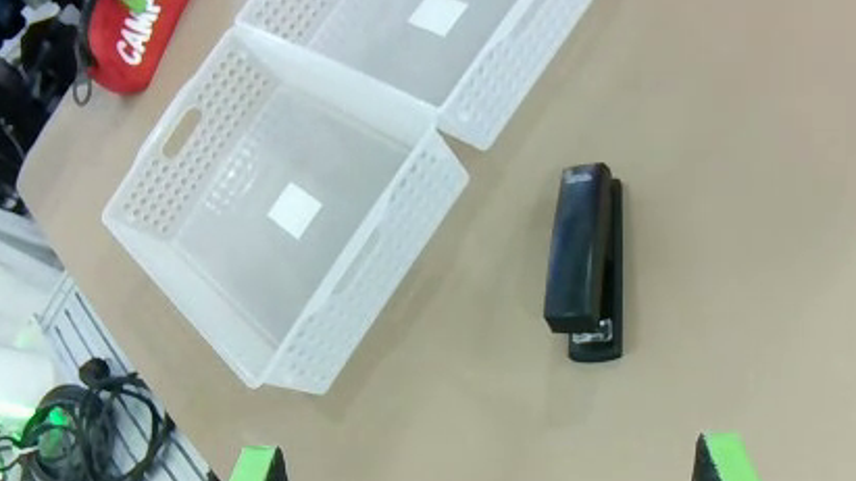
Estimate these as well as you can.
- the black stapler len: 0.119 meters
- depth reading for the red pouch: 0.811 meters
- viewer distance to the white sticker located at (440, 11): 0.632 meters
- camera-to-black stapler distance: 0.410 meters
